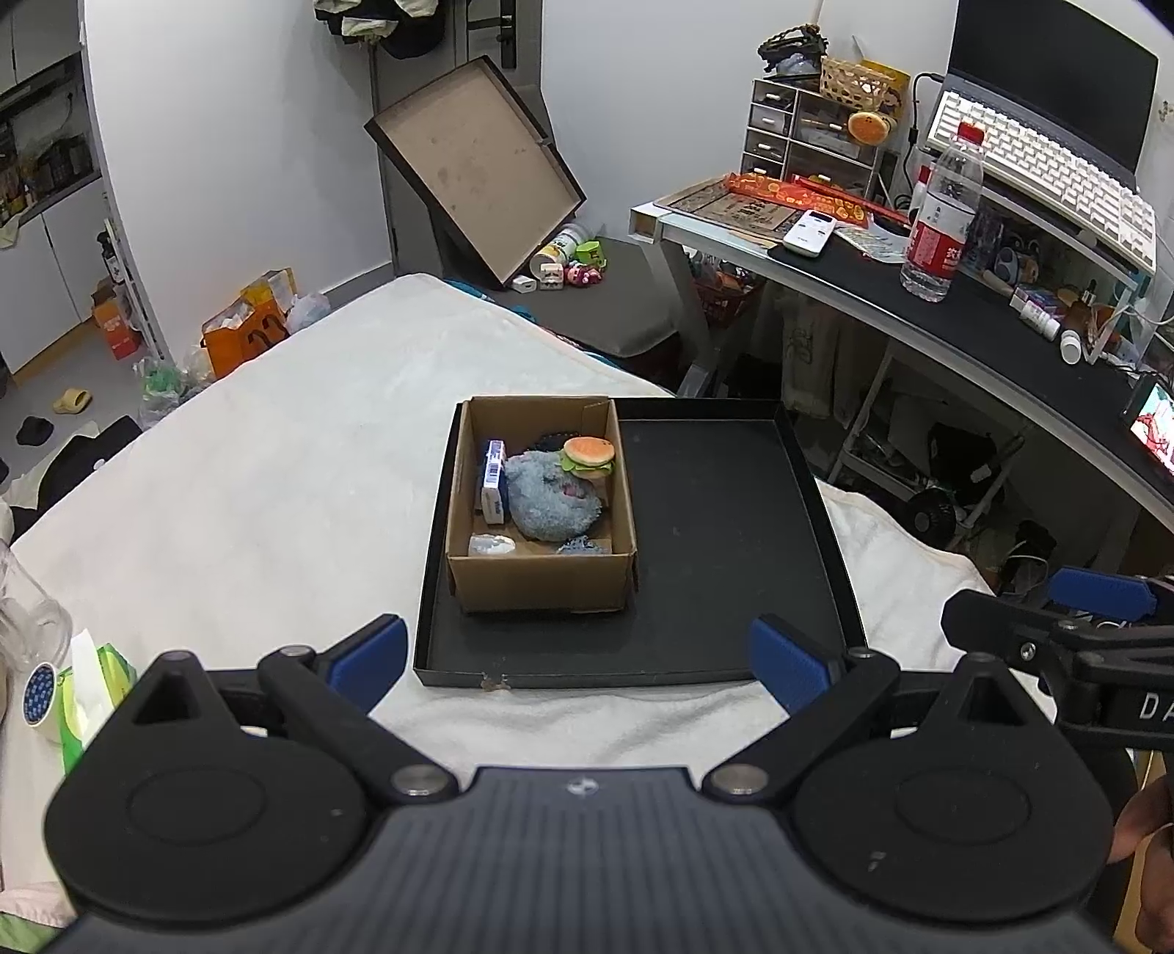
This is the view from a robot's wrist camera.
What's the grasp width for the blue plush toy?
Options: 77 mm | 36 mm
77 mm
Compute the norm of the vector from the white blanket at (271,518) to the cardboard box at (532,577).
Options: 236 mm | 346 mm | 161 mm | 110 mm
346 mm
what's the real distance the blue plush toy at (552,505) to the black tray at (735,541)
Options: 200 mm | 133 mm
200 mm
